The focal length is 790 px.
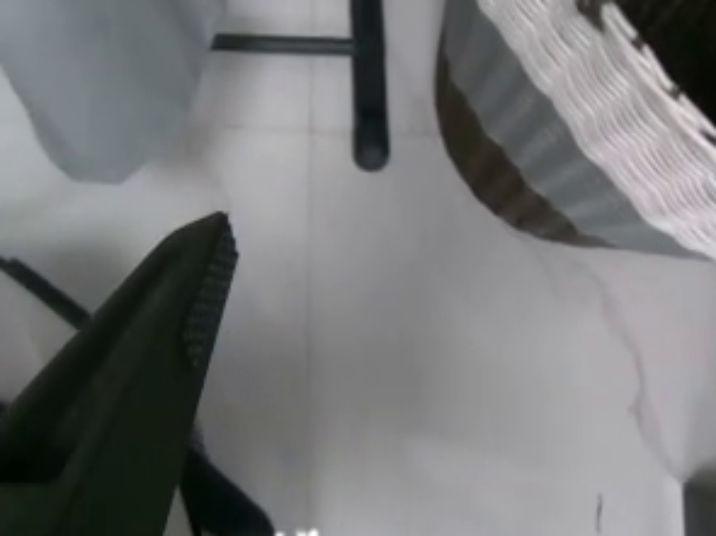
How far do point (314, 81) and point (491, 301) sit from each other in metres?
0.317

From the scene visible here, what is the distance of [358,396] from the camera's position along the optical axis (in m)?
0.849

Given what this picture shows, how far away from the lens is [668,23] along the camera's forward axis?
0.872 m

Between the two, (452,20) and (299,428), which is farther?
(299,428)

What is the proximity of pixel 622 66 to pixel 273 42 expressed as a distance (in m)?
0.519

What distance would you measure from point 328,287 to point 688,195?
44.9 centimetres

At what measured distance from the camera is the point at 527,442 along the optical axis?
849 mm

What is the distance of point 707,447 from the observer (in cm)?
85.6

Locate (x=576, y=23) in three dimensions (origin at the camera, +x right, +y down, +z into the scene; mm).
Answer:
(140, -156, 483)

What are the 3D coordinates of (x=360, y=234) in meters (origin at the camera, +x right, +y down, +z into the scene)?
(0.007, -0.038, 0.873)

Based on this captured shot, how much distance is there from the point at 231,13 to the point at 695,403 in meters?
0.687

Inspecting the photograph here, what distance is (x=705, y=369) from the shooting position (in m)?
0.868

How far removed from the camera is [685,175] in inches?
18.90

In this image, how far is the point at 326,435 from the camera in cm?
84.3

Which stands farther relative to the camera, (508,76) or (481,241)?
(481,241)

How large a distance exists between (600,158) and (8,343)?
44.1cm

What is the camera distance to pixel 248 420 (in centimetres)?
84.2

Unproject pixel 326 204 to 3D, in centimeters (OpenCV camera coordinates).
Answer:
(-3.0, -7.0, 87.6)

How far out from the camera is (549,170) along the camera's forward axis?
0.656 m

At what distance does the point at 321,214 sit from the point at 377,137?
10.4 centimetres

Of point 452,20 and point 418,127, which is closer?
point 452,20
